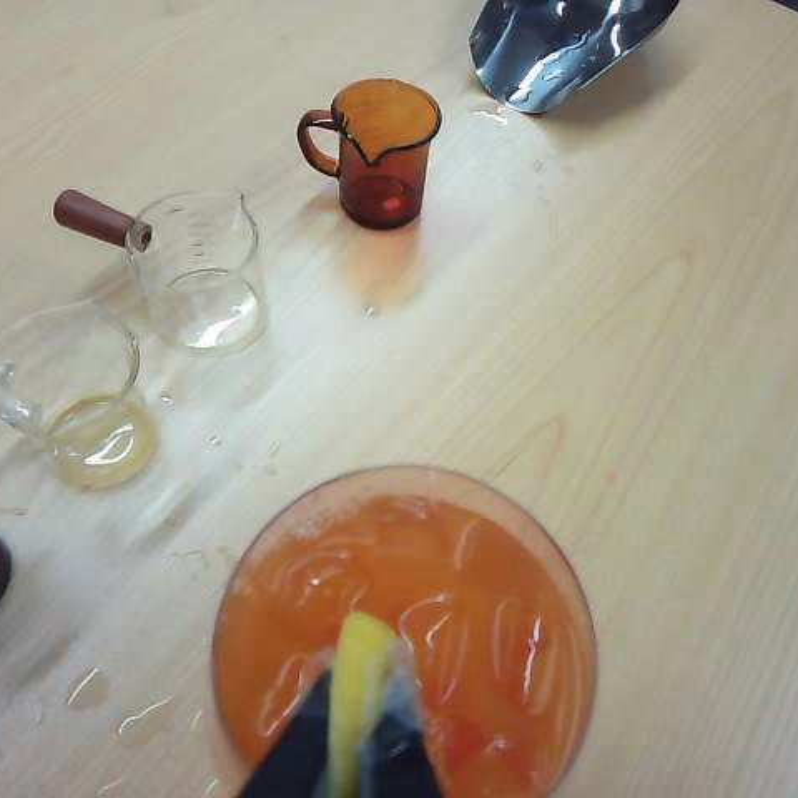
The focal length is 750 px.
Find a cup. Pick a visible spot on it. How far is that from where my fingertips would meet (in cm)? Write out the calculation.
Where the fingertips would meet: pixel (354, 703), depth ≈ 9.5 cm
Cup: pixel (386, 120), depth ≈ 41.6 cm
Ahead = object depth − fingertip depth = 41.6 − 9.5 = 32.1 cm
Right of the fingertips ≈ -1.4 cm
Down from the fingertips ≈ -19.2 cm
Straight-line distance = √(ahead² + right² + down²) = √(32.1² + (-1.4)² + (-19.2)²) = 37.4 cm
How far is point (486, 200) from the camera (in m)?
0.47
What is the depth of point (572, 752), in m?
0.30
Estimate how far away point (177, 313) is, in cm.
39.7
